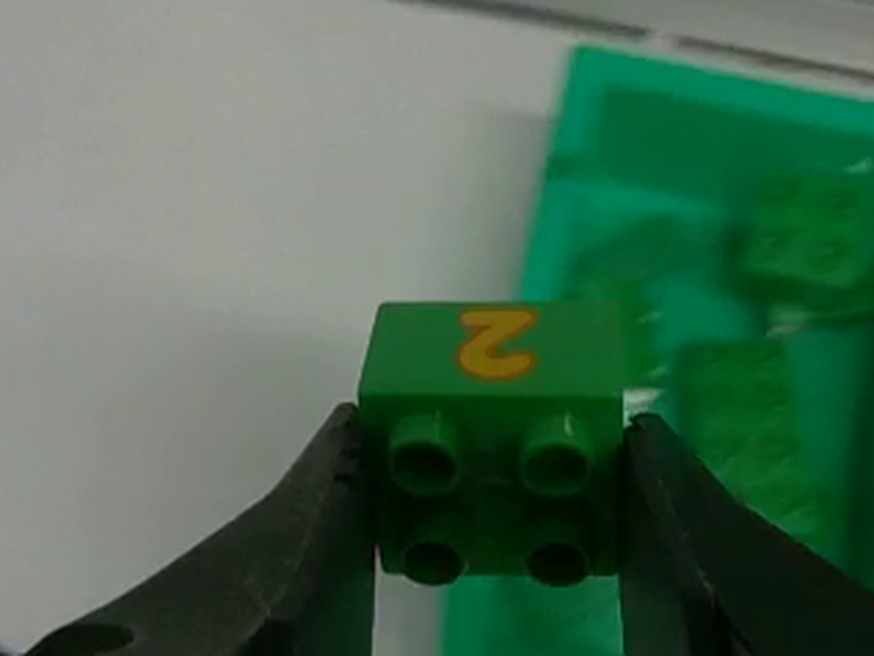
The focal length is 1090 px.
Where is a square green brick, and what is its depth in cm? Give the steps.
Pixel: (492, 401)
Edges: (492, 304), (492, 571)
Apparent size = 571 − 304 = 267 px
Actual size ≈ 3.5 cm
Distance = focal length × actual size ÷ apparent size = 1090 × 3.5 ÷ 267 = 14.3 cm
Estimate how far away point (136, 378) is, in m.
0.345
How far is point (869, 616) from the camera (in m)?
0.078
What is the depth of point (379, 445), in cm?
12.8
